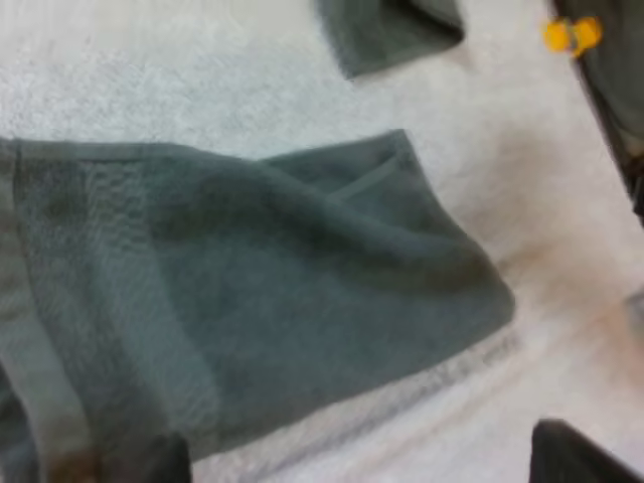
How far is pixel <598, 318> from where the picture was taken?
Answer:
50.3 centimetres
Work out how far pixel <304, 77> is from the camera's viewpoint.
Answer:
40.7 centimetres
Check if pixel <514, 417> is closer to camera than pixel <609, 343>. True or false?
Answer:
True
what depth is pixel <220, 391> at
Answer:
29.1 centimetres
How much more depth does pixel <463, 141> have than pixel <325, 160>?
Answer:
10.1 centimetres
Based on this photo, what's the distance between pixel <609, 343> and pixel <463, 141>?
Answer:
20.4 centimetres
